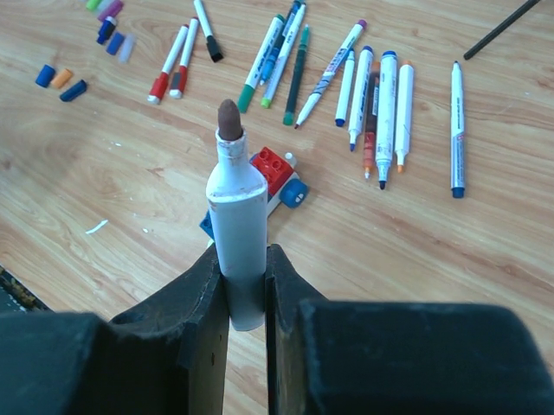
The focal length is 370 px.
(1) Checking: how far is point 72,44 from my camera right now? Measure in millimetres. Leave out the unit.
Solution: 537
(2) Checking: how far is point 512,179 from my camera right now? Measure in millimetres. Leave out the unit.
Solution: 314
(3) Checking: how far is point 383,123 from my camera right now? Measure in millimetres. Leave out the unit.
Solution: 346
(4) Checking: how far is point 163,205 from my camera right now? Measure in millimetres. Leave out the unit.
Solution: 415
